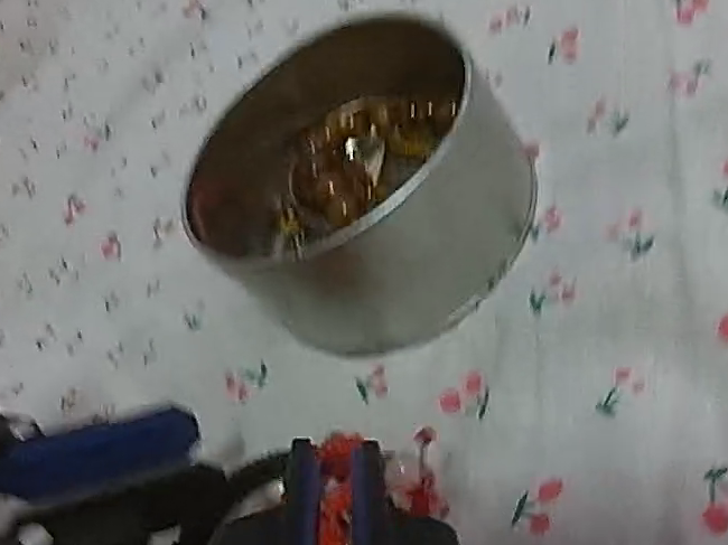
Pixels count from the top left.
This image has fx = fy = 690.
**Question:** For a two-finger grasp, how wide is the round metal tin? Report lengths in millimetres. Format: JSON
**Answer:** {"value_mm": 85}

